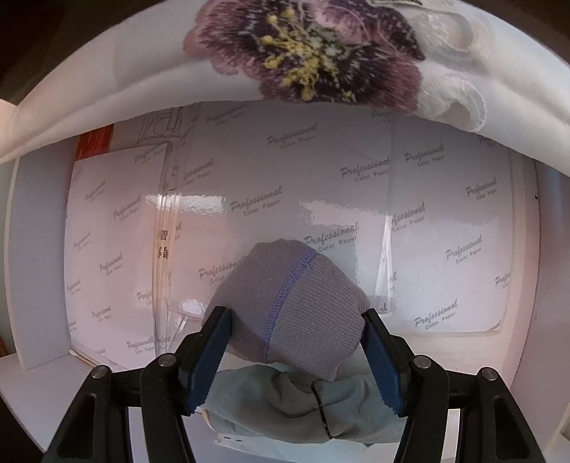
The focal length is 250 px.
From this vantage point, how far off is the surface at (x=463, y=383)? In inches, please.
2.4 inches.
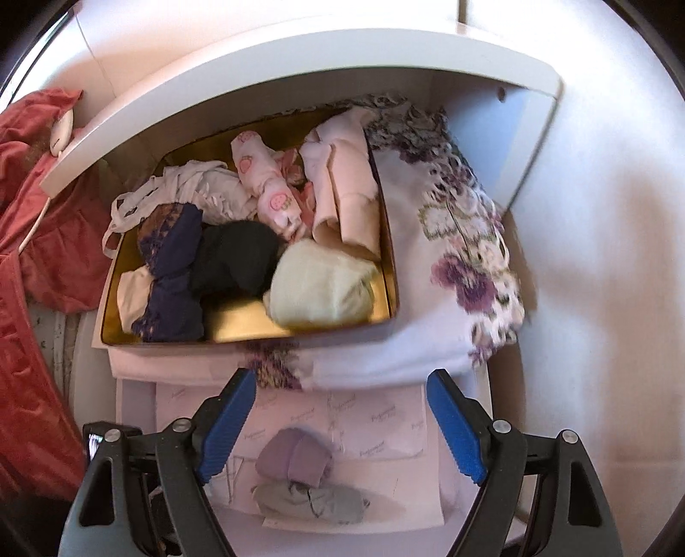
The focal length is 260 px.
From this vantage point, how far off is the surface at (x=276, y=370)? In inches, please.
8.7 inches.
